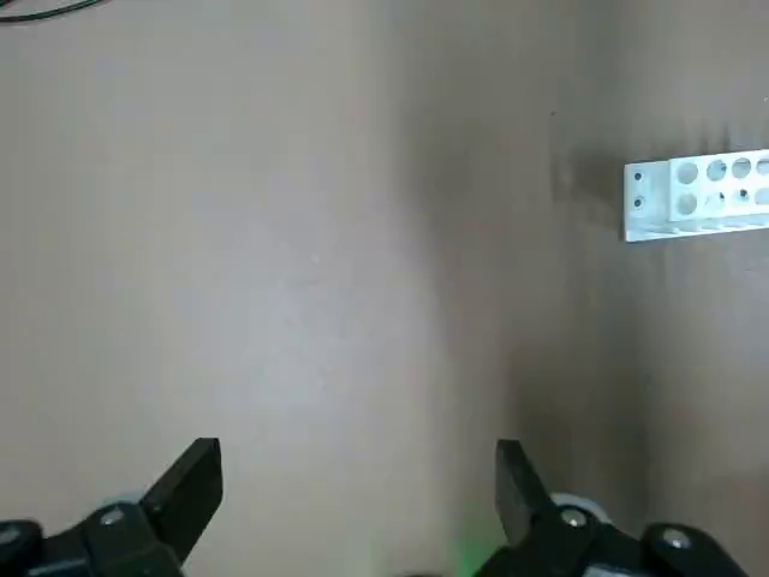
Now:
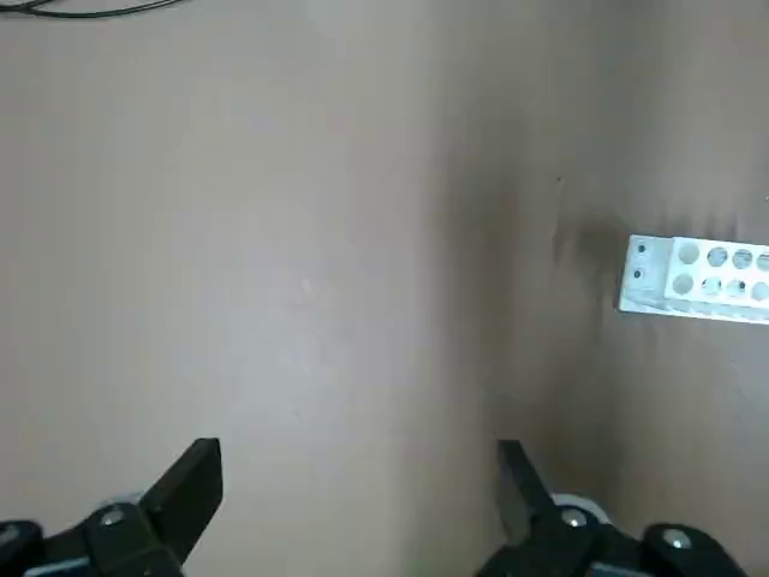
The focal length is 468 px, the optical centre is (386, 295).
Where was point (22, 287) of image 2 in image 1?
[27, 315]
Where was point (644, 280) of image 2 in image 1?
[646, 208]
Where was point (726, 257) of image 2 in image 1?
[725, 169]
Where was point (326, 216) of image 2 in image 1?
[319, 194]
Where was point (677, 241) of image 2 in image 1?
[673, 162]
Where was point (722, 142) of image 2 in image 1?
[707, 53]
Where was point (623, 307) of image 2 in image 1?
[629, 238]
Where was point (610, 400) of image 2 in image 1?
[628, 332]
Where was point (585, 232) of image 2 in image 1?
[581, 168]
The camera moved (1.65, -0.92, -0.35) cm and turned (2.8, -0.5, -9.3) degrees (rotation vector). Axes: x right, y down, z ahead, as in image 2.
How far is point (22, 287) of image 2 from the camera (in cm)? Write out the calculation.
Same point in image 1: (27, 315)
Lens distortion: small
Corrected for the turn = (27, 315) rotated by (-2.8, 0.5, 9.3) degrees = (33, 280)
Parallax in x = 33 - 22 = 11 px
Pixels from centre = 33 - 386 = -353 px
Depth = (focal length · move right - pixels from centre · move ahead) / parallax = (468 · 1.65 - (-353) · (-0.35)) / 11 = (772.2 - 123.55) / 11 = 648.65 / 11 = 59.0 cm
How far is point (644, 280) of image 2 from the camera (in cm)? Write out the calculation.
Same point in image 1: (646, 208)
Lens distortion: small
Corrected for the turn = (646, 208) rotated by (-2.8, 0.5, 9.3) degrees = (659, 274)
Parallax in x = 659 - 644 = 15 px
Pixels from centre = 659 - 386 = 273 px
Depth = (focal length · move right - pixels from centre · move ahead) / parallax = (468 · 1.65 - 273 · (-0.35)) / 15 = (772.2 - (-95.55)) / 15 = 867.75 / 15 = 57.9 cm
